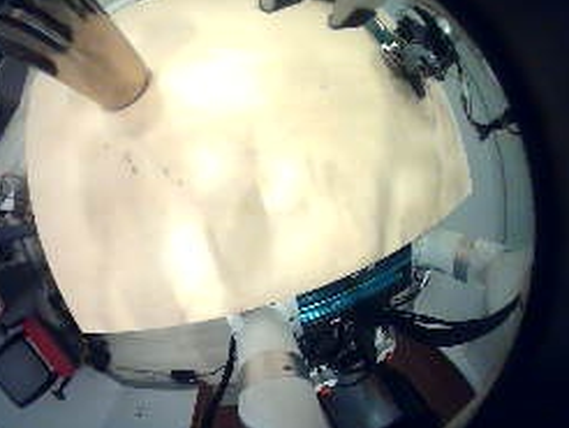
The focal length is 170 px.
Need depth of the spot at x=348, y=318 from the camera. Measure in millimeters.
Looks like 385 millimeters.

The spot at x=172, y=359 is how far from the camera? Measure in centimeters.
The camera is 86.1 centimeters from the spot at x=172, y=359.

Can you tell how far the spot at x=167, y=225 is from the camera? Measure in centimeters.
About 20.8 centimeters from the camera.

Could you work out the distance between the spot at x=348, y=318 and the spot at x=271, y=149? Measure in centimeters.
40.3 centimeters or so.

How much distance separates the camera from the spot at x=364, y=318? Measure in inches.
Roughly 15.9 inches.

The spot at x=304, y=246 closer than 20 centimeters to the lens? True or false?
False.

